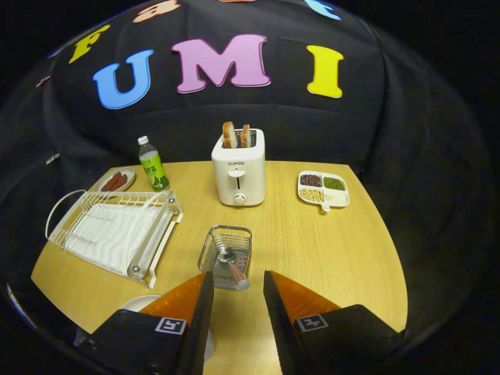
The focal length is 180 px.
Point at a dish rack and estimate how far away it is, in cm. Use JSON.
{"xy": [113, 229], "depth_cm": 40.8}
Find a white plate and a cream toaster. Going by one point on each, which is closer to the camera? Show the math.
White plate: at (125, 170), depth: about 65.8 cm
Cream toaster: at (237, 162), depth: about 36.5 cm
Comparison: 36.5 < 65.8
Closer to the camera: cream toaster
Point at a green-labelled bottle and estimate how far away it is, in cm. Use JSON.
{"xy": [149, 157], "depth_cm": 45.0}
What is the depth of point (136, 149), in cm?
71.2
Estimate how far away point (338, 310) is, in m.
0.067
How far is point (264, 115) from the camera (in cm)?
59.7
